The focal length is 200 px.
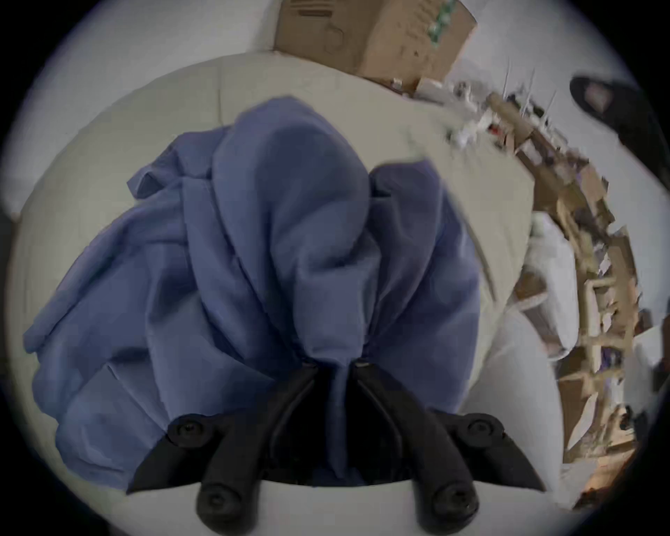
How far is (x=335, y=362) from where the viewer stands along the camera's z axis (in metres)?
0.088

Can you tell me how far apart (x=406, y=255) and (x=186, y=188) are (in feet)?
0.581

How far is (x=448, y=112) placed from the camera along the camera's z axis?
36.4cm

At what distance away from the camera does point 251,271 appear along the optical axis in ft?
0.388

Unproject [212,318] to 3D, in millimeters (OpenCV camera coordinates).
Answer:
(-78, 32, 108)

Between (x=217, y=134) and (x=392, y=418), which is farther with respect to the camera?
(x=217, y=134)

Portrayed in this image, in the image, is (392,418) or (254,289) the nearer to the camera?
(392,418)

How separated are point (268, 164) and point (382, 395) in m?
0.153

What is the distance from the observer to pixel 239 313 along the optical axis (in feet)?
0.376

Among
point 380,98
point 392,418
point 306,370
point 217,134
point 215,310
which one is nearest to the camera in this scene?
point 392,418

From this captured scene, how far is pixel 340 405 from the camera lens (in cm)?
8.1

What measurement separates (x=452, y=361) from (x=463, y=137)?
15.80 inches

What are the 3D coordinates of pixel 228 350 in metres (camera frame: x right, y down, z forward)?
(-0.069, 0.053, 0.110)

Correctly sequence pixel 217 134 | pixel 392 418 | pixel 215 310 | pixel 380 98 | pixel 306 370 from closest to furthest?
pixel 392 418 < pixel 306 370 < pixel 215 310 < pixel 217 134 < pixel 380 98

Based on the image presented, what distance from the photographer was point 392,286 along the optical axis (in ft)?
0.419

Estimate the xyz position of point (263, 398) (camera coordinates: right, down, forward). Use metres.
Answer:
(-0.027, 0.049, 0.062)

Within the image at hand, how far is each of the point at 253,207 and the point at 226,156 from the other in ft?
0.182

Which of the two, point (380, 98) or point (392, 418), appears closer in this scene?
point (392, 418)

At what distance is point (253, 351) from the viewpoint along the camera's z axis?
0.113m

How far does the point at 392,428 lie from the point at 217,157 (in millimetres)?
195

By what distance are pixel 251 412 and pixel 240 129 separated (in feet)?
0.621

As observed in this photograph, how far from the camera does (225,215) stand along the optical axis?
12.0cm

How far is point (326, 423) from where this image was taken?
0.079m
